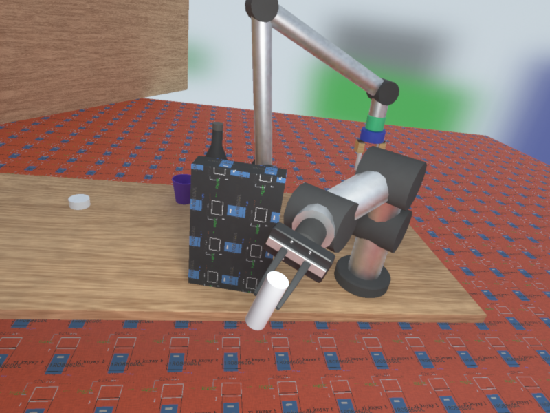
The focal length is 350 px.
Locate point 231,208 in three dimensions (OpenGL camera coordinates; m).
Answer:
(-0.090, -0.005, -0.724)

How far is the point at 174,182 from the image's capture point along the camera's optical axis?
1.111 meters

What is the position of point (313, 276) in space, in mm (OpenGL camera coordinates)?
(62, -114, -572)

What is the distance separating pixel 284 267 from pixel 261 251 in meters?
0.182

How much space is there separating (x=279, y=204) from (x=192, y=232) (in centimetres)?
20.4

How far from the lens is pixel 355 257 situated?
86.7 cm

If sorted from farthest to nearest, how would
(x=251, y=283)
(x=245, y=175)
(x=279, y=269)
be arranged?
(x=279, y=269) → (x=251, y=283) → (x=245, y=175)

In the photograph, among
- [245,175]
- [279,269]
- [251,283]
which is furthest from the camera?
[279,269]

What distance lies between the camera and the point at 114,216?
3.390ft

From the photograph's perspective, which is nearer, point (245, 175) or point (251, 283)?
point (245, 175)

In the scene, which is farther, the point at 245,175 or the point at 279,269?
the point at 279,269

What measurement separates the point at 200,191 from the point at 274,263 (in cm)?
26.8

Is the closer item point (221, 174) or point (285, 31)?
point (221, 174)

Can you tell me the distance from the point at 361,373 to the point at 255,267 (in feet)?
3.028

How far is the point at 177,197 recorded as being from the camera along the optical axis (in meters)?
1.140

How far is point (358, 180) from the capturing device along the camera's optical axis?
71.2 centimetres

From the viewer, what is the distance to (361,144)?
107.6cm

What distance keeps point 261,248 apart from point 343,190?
216 mm

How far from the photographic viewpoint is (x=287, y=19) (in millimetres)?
833

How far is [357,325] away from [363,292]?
0.886 m

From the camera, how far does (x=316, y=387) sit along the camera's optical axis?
4.385ft

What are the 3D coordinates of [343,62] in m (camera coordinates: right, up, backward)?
(0.180, 0.377, -0.919)

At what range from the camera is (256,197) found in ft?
2.320
